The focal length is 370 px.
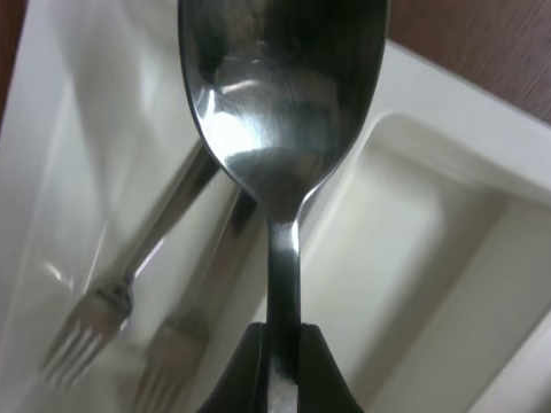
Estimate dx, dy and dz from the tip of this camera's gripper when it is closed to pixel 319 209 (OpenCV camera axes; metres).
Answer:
(0.020, -0.033, 0.083)

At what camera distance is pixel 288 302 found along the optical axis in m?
0.089

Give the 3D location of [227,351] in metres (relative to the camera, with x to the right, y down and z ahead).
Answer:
(-0.024, 0.073, 0.188)

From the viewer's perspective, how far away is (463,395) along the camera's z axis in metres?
0.166

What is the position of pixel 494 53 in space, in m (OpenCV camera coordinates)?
(0.096, -0.067, 0.161)

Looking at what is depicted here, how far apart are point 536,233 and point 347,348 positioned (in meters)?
0.111

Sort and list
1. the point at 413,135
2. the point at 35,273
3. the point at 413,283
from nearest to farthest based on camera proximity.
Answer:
the point at 413,135 < the point at 35,273 < the point at 413,283

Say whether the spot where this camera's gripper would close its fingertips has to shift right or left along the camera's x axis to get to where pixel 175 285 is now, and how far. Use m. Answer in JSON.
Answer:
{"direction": "left", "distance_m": 0.055}

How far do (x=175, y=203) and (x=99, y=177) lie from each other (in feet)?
0.128

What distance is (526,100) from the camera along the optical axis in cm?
16.6

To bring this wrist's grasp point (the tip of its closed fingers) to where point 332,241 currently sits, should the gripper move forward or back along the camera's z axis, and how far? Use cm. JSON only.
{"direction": "forward", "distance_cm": 9.5}

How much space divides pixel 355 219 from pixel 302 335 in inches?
4.32

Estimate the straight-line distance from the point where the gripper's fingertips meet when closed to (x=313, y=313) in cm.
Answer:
11.3

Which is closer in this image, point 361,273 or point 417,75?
point 417,75

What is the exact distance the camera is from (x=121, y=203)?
192 mm

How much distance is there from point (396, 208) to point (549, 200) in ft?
0.203

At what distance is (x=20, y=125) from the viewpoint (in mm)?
135

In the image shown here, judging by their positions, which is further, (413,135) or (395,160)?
(395,160)

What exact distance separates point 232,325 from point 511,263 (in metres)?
0.135

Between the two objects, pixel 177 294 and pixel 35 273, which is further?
pixel 177 294

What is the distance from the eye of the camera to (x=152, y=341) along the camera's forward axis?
0.214m

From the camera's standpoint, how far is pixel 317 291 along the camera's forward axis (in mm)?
199

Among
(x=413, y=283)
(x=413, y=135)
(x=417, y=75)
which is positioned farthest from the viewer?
(x=413, y=283)

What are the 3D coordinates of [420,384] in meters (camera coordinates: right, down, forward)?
(0.075, 0.092, 0.189)

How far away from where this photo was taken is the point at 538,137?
124 millimetres

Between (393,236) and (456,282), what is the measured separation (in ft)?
0.135

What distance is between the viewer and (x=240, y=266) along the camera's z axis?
19.5cm
